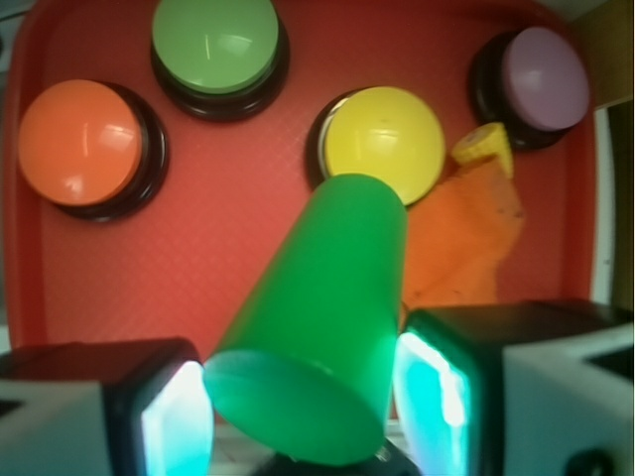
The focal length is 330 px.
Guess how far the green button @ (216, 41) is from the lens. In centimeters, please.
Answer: Roughly 17.1 centimeters from the viewpoint.
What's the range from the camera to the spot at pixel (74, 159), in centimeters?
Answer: Estimated at 16.6 centimeters.
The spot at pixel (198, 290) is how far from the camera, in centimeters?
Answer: Somewhere near 21.0 centimeters.
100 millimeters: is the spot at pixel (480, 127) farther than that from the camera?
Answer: Yep.
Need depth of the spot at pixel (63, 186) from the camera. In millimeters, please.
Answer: About 167 millimeters.
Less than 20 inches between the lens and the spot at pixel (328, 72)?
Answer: Yep.
